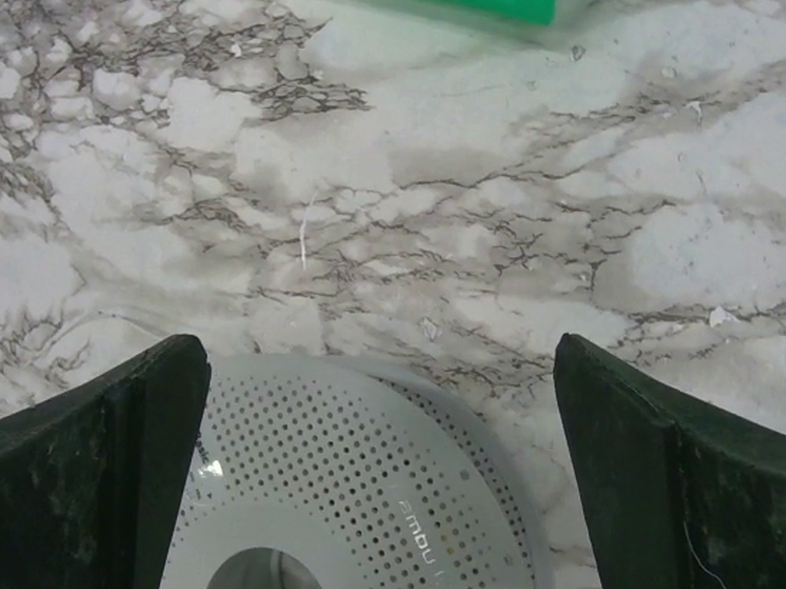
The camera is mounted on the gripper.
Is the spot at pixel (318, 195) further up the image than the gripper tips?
yes

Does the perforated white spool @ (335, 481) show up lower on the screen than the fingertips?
yes

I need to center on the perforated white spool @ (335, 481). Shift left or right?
left

